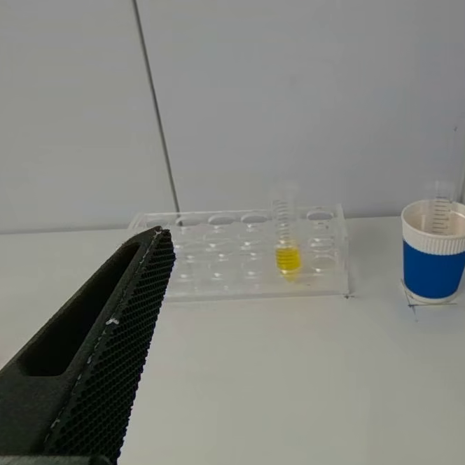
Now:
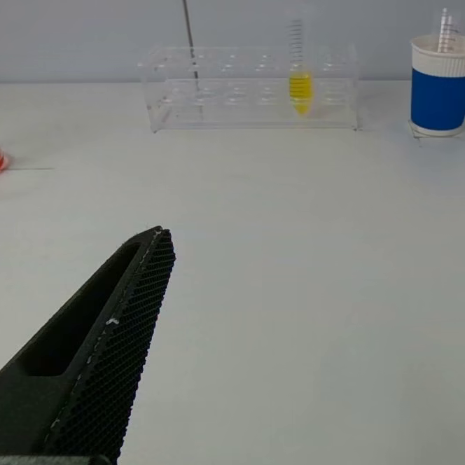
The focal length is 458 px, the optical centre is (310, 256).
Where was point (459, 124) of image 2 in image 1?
[454, 291]
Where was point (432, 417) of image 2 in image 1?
out of view
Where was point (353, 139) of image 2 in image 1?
[345, 310]
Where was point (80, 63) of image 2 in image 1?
[59, 214]
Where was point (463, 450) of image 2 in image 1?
out of view
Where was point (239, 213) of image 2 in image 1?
[229, 440]
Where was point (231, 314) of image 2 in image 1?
out of view
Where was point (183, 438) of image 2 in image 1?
out of view
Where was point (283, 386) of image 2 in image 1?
out of view
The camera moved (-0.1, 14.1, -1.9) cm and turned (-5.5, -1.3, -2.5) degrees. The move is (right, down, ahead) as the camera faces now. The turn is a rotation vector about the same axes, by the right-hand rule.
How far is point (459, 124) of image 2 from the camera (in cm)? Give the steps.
Match in image 1: (454, 291)
Lens distortion: small
Corrected for the turn = (454, 291) rotated by (5.5, 1.3, 2.5) degrees = (464, 254)
Parallax in y = 254 - 124 = 130 px
Pixels from centre = 254 - 256 = -2 px
Depth = (focal length · move down - pixels from centre · move ahead) / parallax = (458 · 14.1 - (-2) · (-1.9)) / 130 = (6457.8 - 3.8) / 130 = 6454 / 130 = 49.6 cm
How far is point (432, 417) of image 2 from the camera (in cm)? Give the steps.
Match in image 1: out of view, so can't triangulate
Depth by eye ≈ 23.8 cm
